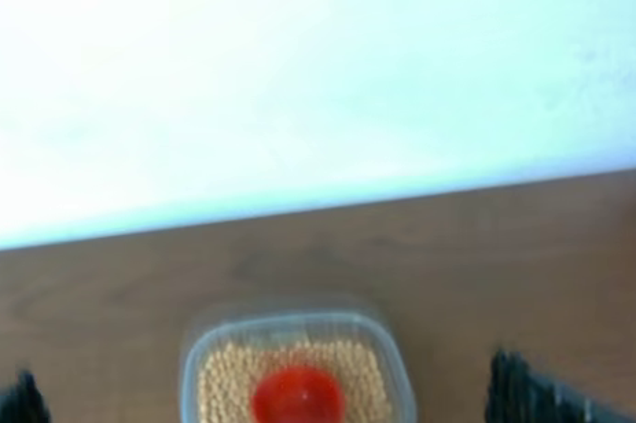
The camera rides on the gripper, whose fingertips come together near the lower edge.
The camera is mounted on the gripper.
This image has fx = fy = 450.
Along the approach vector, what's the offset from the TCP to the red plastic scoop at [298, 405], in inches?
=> About 6.6in, forward only.
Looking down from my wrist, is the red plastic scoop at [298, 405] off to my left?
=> no
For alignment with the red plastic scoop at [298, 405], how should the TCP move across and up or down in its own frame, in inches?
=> Shift 1.2in to the right and 6.4in down.
